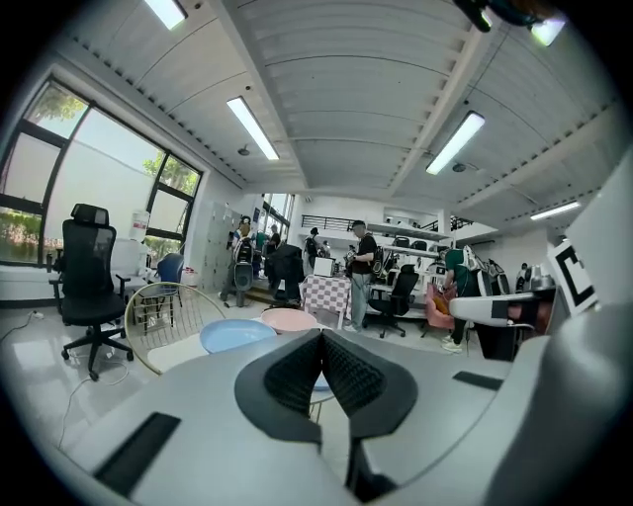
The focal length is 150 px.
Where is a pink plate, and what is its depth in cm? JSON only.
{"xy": [284, 320], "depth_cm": 65.2}
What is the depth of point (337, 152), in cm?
219.4
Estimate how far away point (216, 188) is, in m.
2.754
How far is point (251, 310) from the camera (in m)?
2.223
